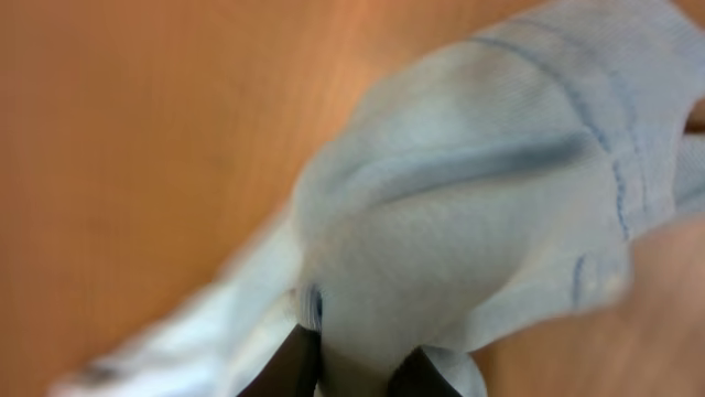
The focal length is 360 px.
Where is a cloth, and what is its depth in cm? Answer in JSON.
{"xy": [492, 178], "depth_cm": 12.4}
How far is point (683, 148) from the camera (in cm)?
11.5
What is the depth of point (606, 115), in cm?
11.8
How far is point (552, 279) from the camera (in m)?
0.136
